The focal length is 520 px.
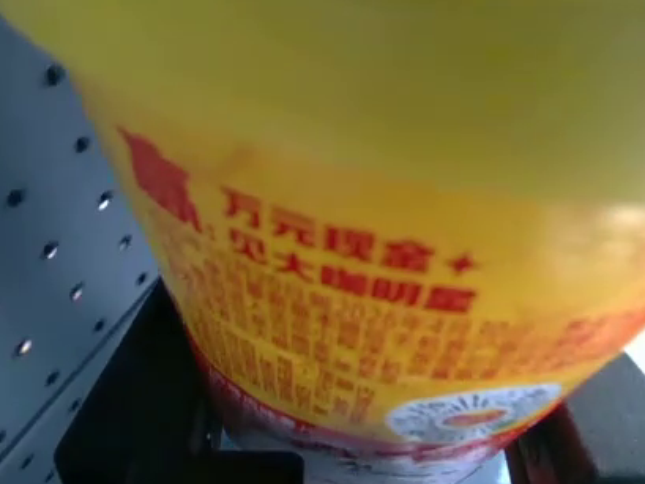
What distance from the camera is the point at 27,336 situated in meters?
0.168

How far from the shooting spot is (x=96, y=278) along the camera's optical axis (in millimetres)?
186

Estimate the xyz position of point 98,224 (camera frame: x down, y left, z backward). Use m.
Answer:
(-0.006, 0.077, -0.176)

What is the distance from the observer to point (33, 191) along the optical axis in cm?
14.7

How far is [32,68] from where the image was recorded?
131 millimetres

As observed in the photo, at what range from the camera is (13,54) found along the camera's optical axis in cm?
12.5

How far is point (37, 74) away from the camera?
13.3 centimetres

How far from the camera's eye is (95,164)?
16.4cm

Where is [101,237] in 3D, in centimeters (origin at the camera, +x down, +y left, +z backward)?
(-0.2, 7.7, -18.0)

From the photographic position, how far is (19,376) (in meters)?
0.172

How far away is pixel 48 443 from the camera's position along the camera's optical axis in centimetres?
20.1

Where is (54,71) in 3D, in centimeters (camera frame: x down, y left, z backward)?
(-4.6, 7.2, -13.7)
